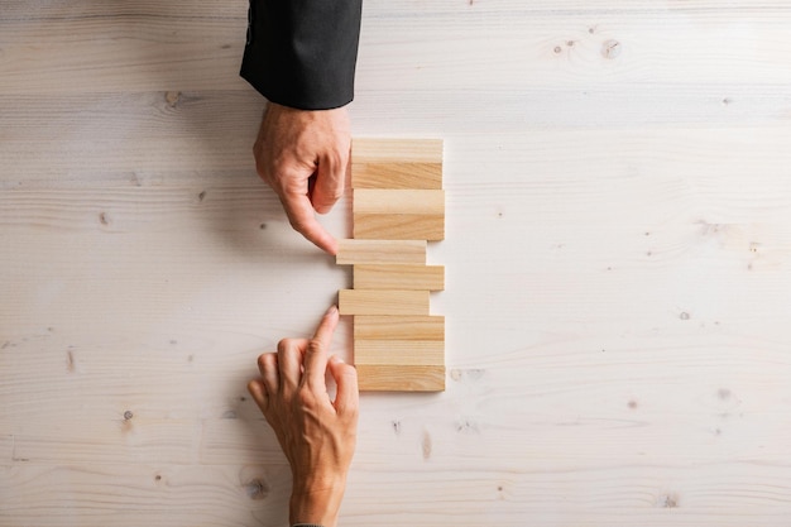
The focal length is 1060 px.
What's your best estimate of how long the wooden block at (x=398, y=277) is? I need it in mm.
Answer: around 75 mm
